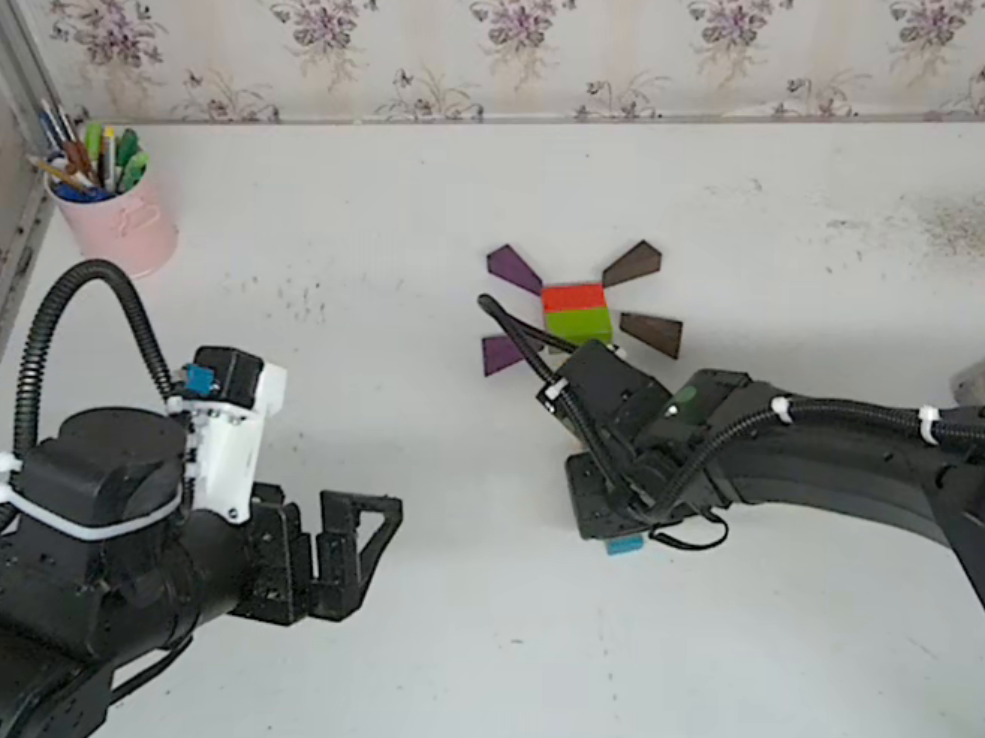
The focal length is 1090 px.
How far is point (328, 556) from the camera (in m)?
0.587
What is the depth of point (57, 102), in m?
1.211
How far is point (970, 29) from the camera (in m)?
1.189
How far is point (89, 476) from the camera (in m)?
0.470
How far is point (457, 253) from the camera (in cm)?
109.9
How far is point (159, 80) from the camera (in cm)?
121.1
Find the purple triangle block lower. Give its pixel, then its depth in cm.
(508, 262), 107.7 cm
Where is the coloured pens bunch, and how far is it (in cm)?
(86, 162), 104.3 cm
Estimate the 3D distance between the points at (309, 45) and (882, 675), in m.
0.825
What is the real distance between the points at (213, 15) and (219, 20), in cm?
0.8
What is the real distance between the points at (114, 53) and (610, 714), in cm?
84.1
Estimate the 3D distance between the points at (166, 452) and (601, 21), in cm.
77.7
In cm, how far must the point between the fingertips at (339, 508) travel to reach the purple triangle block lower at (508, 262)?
42.7
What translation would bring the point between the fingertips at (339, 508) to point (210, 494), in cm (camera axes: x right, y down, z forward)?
-5.1, -3.1, -9.5
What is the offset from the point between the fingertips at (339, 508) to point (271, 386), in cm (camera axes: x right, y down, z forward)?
-2.5, -8.6, -6.8
